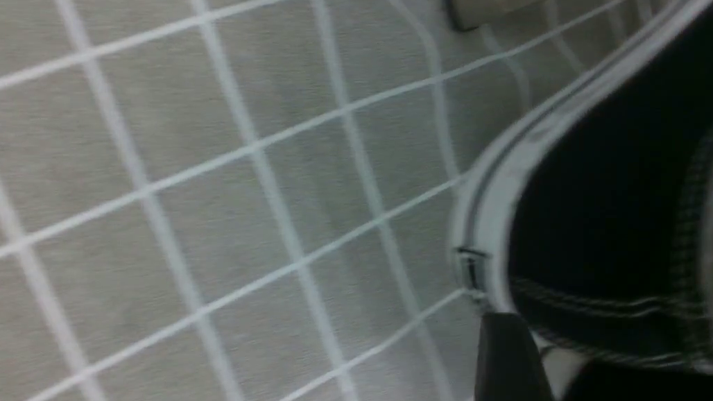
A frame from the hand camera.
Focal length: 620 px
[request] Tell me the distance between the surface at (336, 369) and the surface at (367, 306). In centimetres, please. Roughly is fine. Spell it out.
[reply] Three centimetres
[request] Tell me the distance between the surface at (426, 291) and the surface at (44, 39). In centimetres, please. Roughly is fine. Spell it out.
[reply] Eighteen centimetres
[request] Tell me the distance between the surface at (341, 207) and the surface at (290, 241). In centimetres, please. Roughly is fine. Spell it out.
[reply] Three centimetres
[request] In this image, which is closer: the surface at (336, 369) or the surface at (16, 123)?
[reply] The surface at (16, 123)
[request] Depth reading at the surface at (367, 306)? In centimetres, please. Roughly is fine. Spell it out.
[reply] Twenty-seven centimetres
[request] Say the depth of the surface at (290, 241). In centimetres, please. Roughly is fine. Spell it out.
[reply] Twenty-five centimetres
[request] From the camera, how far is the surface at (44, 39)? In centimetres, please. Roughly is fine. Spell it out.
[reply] Twenty-one centimetres
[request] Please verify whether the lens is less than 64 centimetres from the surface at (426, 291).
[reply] Yes
